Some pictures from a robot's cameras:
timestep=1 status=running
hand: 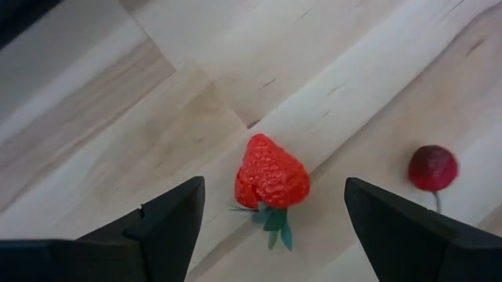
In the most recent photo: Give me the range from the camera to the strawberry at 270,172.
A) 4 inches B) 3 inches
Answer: A
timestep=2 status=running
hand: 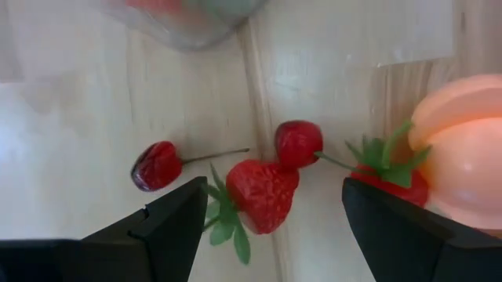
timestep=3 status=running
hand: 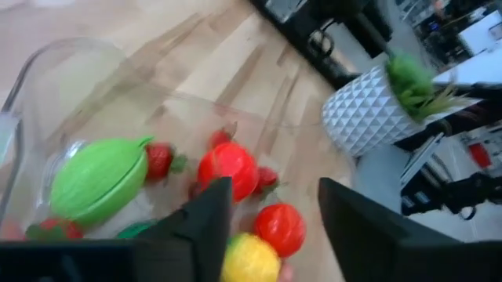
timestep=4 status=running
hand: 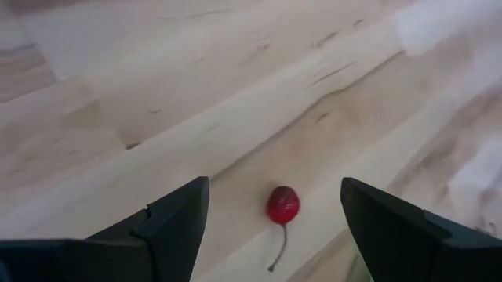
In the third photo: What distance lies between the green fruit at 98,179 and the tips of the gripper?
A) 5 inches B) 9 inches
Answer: A
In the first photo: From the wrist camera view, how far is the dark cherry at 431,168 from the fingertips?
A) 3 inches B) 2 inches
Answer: A
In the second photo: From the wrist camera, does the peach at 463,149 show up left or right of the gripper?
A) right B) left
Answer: A
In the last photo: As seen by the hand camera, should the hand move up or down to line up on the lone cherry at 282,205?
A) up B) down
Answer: B
